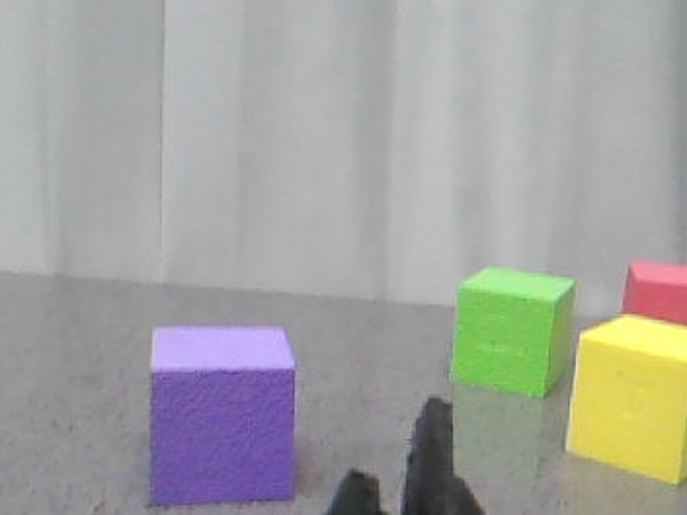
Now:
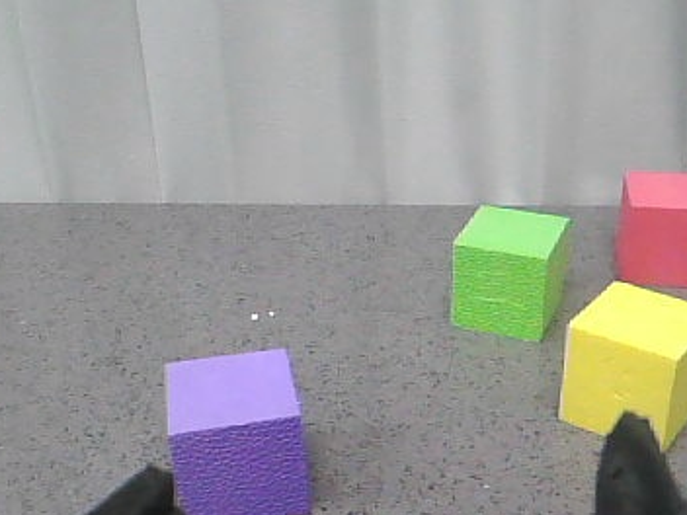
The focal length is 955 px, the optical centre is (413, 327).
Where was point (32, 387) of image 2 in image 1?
[0, 390]
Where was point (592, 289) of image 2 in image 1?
hidden
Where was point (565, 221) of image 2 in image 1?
[570, 281]
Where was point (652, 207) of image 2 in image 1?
[657, 283]
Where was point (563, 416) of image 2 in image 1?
[570, 446]
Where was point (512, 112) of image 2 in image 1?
[517, 213]
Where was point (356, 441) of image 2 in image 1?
[346, 451]
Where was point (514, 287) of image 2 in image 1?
[518, 334]
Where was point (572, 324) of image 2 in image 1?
[584, 337]
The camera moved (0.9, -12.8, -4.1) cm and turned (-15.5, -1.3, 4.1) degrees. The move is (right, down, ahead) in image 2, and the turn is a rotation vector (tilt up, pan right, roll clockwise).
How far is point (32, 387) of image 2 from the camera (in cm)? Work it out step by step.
In image 1: (0, 390)
Lens distortion: small
With the camera's turn undone = (0, 390) rotated by (15.5, 1.3, -4.1) degrees = (16, 159)
Parallax in y = 159 - 387 = -228 px
Pixels from centre = 159 - 327 = -168 px
Depth = (focal length * move down - pixels from centre * move ahead) / parallax = (955 * (-12.8) - (-168) * (-4.1)) / (-228) = (-12224 - 688.8) / (-228) = -12912.8 / (-228) = 56.6 cm
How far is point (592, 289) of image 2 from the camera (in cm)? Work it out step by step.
In image 1: hidden, so can't triangulate
Depth by eye ≈ 66.2 cm
